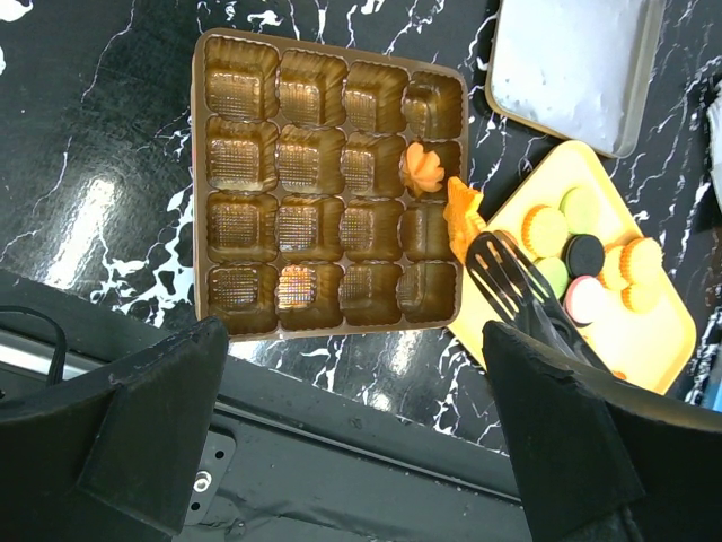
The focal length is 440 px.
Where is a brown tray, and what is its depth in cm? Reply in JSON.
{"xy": [314, 243], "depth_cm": 29.2}
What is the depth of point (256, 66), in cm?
27.0
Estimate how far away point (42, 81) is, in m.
0.26
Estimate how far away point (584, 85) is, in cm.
41.7
